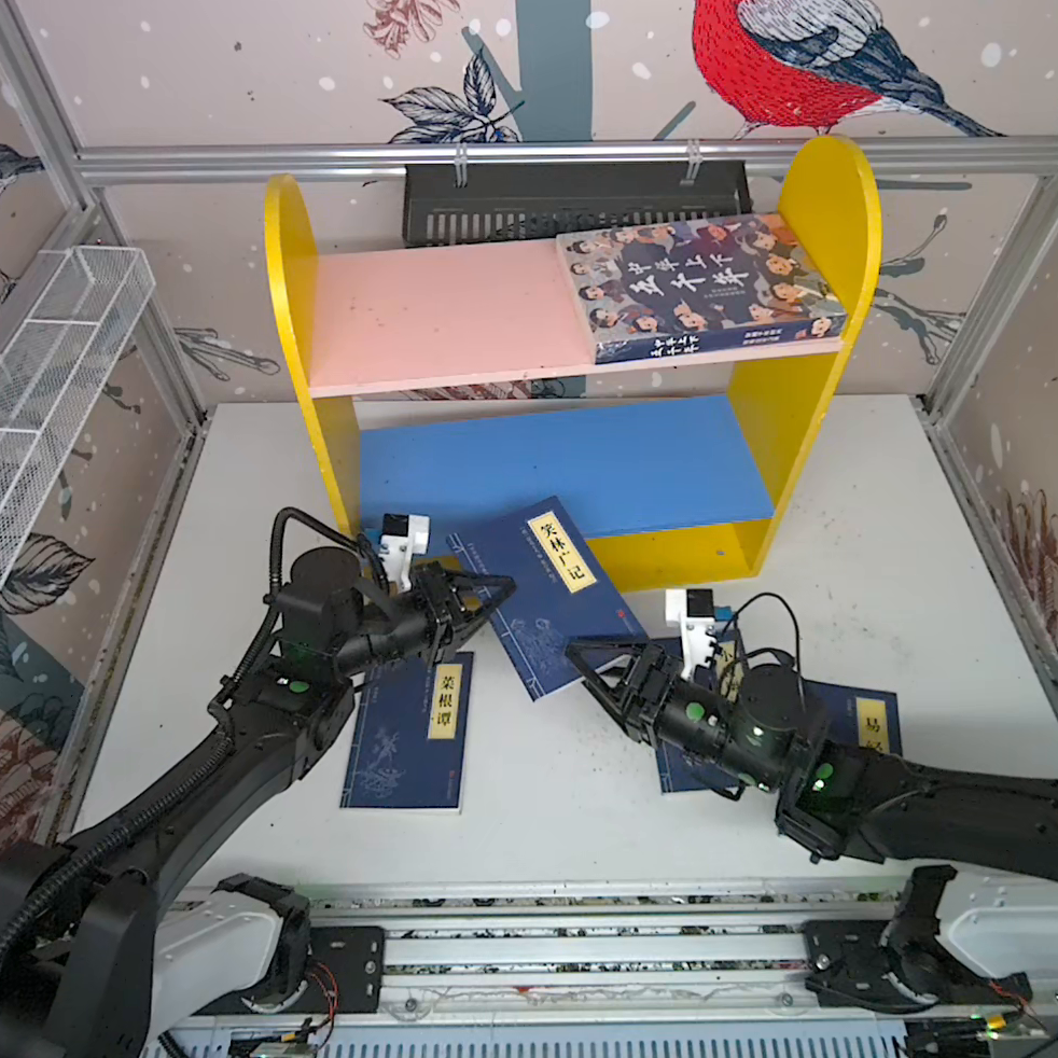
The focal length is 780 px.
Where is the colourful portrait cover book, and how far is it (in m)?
(715, 284), 0.734 m
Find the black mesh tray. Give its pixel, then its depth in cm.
(495, 204), 96.2 cm
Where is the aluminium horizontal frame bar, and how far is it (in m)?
(102, 162), 0.919 m
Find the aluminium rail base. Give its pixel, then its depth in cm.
(565, 982), 74.7 cm
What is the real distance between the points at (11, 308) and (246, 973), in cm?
69.3
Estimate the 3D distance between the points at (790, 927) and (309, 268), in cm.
81.4
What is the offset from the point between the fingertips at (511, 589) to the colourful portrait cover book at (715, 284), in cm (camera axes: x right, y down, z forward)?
19.3, -29.2, -4.0
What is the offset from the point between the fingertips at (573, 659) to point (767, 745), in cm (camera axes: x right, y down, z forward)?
14.1, 3.2, -14.3
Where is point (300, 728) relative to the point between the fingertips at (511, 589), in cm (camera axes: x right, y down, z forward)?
-15.7, 7.9, -17.9
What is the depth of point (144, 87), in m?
0.89
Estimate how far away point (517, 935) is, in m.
0.77
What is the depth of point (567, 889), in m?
0.81
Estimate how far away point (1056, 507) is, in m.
1.01
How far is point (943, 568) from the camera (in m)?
1.05
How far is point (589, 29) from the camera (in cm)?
86.5
